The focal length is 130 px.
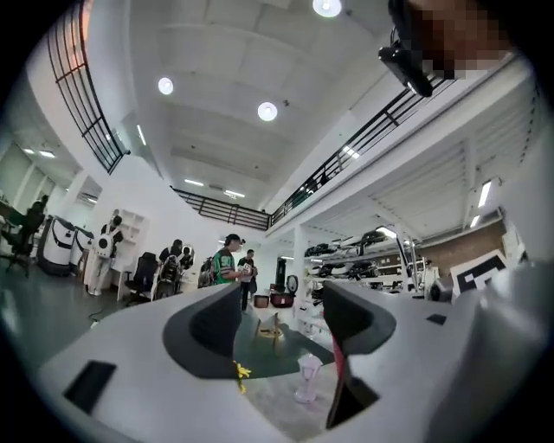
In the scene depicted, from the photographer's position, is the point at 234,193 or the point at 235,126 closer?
the point at 235,126

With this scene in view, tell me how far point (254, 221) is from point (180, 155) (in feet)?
15.646

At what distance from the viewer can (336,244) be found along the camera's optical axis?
2.143 m

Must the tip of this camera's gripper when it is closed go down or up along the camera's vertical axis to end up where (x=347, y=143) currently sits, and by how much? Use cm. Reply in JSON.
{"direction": "up", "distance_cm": 171.5}

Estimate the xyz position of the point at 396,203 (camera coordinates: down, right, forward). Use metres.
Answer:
(-0.360, 2.538, 2.314)

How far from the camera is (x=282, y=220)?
420.3cm

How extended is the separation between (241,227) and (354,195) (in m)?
4.268

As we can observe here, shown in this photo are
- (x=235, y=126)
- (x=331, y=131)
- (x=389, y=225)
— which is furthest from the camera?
(x=235, y=126)

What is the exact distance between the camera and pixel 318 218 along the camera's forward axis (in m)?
2.965

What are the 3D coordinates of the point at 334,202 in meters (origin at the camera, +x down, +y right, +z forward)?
(-0.330, 0.986, 2.271)

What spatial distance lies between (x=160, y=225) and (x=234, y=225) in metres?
2.707

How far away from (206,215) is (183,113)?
3972 mm

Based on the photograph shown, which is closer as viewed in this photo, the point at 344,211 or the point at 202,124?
the point at 344,211

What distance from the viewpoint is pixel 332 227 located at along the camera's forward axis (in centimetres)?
386.9

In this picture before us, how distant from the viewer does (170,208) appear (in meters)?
2.751

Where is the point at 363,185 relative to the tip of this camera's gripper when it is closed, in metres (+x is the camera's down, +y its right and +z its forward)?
(-0.566, 1.228, 1.604)

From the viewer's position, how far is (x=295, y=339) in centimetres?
190.8

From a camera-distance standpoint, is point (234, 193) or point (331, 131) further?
point (234, 193)

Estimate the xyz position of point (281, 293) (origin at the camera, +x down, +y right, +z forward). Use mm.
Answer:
(1082, 20, 1768)

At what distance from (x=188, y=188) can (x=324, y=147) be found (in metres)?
6.734

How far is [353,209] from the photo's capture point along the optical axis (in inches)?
107.69

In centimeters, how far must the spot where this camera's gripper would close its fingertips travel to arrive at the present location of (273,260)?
632.1

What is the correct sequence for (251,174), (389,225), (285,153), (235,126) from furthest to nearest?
(251,174), (285,153), (235,126), (389,225)

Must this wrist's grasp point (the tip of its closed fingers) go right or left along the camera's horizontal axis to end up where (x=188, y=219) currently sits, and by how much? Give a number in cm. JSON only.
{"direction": "left", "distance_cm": 237.6}

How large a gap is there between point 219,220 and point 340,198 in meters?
4.284

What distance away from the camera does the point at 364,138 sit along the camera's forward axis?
2009 millimetres

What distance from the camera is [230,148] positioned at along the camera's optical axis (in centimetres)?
491.6
